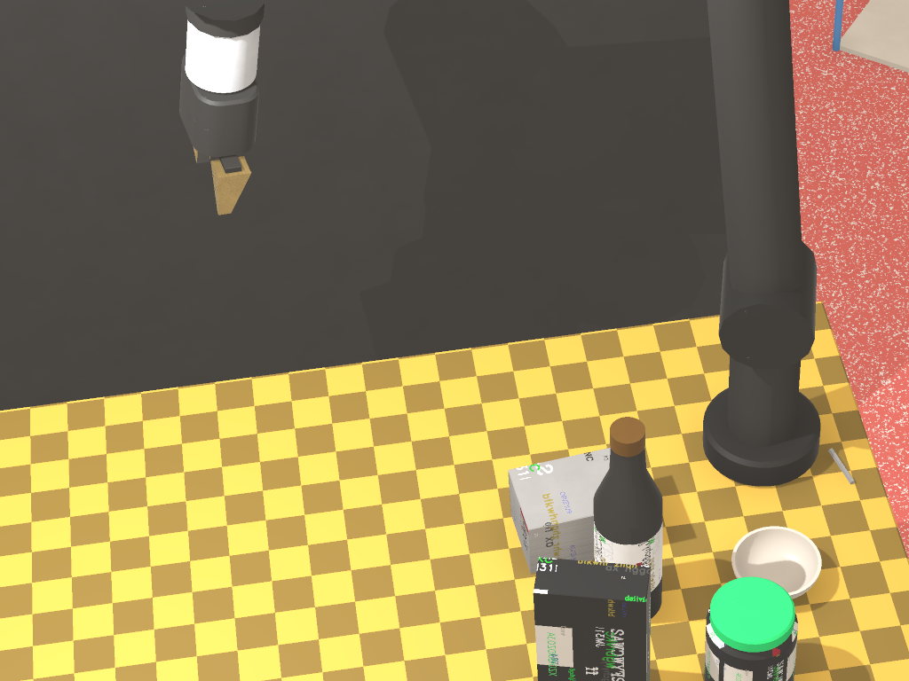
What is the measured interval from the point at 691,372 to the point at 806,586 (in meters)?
0.301

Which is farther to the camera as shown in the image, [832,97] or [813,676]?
[832,97]

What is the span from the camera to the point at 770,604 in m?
2.061

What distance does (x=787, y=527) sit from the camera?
2.249m

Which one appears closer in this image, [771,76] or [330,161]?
[771,76]

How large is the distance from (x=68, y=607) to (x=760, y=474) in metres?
0.651

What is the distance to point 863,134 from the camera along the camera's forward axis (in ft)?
11.698

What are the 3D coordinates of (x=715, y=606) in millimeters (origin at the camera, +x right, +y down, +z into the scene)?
(221, 226, 2062)

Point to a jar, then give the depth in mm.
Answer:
[751,632], 2041 mm

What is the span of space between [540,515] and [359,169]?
56.8 cm

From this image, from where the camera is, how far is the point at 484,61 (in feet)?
8.282

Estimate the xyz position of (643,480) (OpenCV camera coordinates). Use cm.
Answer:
(16.0, 11.9, 206.7)

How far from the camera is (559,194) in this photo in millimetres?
2674

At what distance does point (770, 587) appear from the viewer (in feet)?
6.801

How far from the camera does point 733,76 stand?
195.7cm

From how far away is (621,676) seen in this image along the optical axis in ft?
6.837

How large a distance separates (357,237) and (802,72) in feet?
3.966

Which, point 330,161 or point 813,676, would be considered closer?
point 813,676
